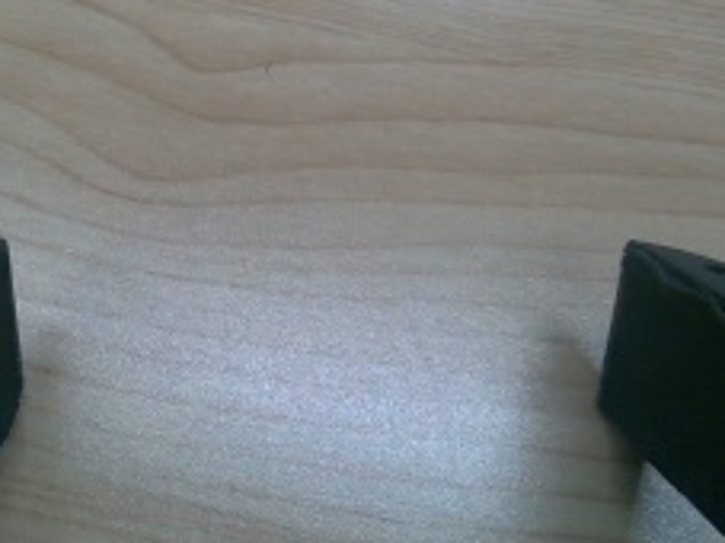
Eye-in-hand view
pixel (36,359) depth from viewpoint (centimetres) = 10
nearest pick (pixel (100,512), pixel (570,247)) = pixel (100,512)
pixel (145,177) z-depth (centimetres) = 11
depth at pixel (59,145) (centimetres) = 11
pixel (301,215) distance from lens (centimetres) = 11
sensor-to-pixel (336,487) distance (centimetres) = 10
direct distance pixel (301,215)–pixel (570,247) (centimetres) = 4
